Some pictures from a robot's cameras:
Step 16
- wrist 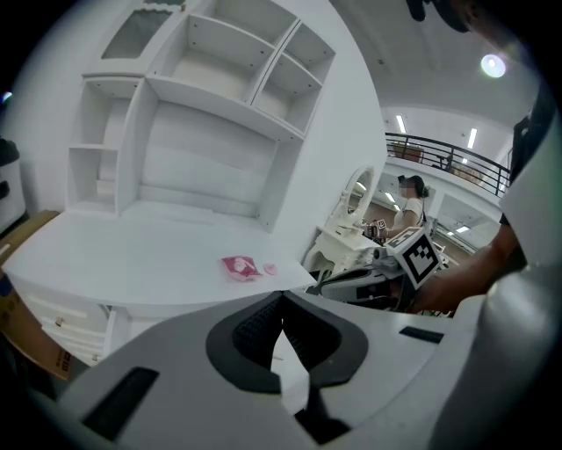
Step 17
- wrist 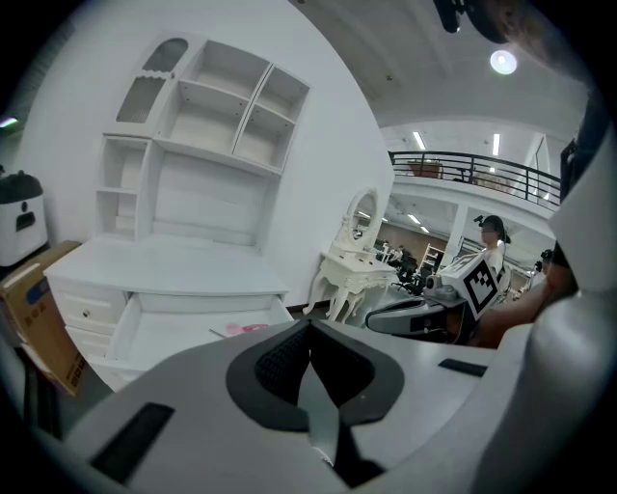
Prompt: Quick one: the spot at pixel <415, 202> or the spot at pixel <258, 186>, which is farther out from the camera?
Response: spot at pixel <415, 202>

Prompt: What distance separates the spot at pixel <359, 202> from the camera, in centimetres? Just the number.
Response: 151.9

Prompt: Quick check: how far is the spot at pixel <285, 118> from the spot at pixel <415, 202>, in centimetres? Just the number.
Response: 466.3

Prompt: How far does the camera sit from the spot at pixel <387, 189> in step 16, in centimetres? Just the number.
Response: 403.4

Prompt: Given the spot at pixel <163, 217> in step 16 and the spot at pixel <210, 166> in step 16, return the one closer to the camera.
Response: spot at pixel <163, 217> in step 16

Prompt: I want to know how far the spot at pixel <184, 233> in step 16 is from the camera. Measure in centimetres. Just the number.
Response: 42.8

